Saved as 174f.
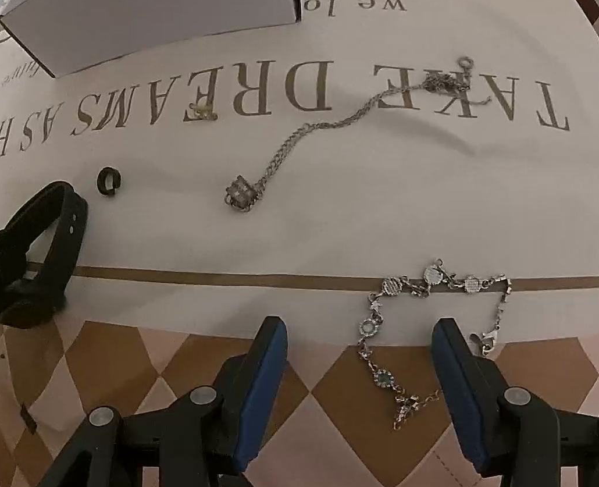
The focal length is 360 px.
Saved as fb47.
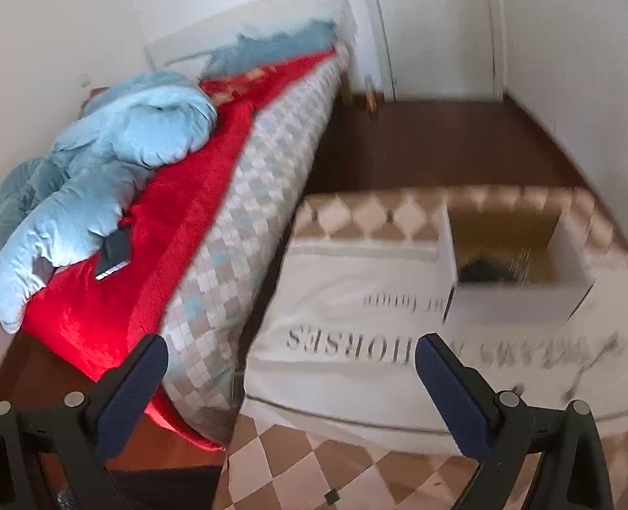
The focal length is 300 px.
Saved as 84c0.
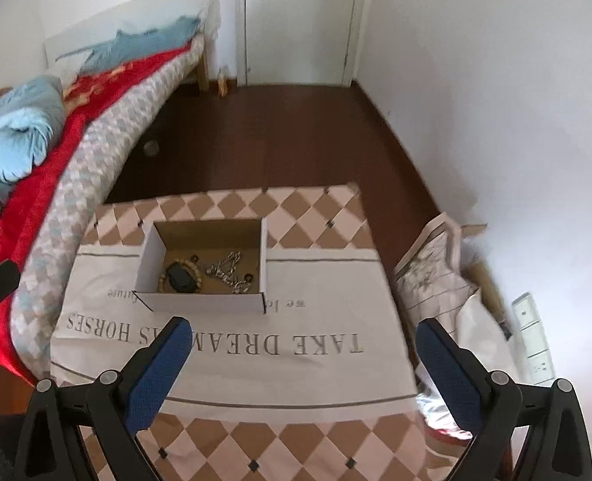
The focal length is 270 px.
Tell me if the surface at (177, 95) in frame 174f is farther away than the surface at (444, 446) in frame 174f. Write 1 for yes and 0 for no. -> 1
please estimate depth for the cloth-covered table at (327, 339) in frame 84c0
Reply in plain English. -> The range from the camera to the cloth-covered table at (327, 339) in frame 84c0 is 355 mm.
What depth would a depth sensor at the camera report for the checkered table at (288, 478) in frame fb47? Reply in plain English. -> Relative to the camera, the checkered table at (288, 478) in frame fb47 sits at a depth of 230 mm.
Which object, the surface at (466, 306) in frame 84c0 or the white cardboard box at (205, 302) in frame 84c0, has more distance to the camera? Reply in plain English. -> Between the white cardboard box at (205, 302) in frame 84c0 and the surface at (466, 306) in frame 84c0, the one that lies farther from the camera is the surface at (466, 306) in frame 84c0.
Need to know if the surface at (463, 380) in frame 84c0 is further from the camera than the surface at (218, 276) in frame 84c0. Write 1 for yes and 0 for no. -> 0
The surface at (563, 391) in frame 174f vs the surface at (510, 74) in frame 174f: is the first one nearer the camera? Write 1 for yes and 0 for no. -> 1
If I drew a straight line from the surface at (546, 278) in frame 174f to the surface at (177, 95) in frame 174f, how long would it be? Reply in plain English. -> Between the surface at (546, 278) in frame 174f and the surface at (177, 95) in frame 174f, the distance is 189 mm.
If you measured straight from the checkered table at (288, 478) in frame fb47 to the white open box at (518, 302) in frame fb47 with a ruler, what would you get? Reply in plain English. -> Measured in 3D, the distance from the checkered table at (288, 478) in frame fb47 to the white open box at (518, 302) in frame fb47 is 289 mm.
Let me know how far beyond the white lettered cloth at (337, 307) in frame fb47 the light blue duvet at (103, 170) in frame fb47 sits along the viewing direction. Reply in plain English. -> Seen from the camera, the light blue duvet at (103, 170) in frame fb47 lies further off than the white lettered cloth at (337, 307) in frame fb47 by about 157 mm.
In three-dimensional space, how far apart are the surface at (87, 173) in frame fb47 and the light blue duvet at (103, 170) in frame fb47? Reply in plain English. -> The light blue duvet at (103, 170) in frame fb47 lies at a distance from the surface at (87, 173) in frame fb47 of about 39 mm.
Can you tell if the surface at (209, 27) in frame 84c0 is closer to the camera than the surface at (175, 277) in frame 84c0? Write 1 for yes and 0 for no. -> 0
